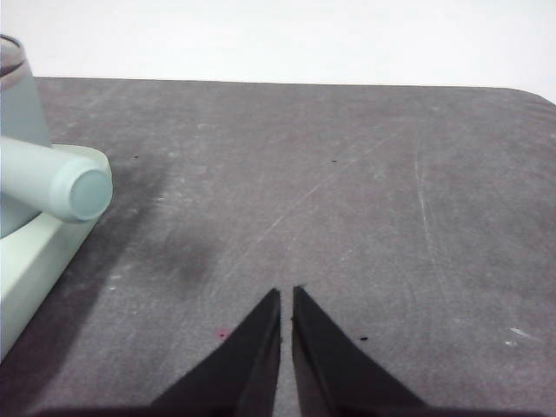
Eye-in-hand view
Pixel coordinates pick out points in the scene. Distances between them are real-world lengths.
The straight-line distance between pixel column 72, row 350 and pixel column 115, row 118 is 37.6 centimetres.
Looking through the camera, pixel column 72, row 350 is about 23.6 centimetres away.
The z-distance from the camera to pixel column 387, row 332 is 25.6 centimetres.
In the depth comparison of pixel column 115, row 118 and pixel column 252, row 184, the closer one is pixel column 252, row 184.
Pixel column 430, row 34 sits 63.9 centimetres from the camera.
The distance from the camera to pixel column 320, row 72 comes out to 67.5 centimetres.
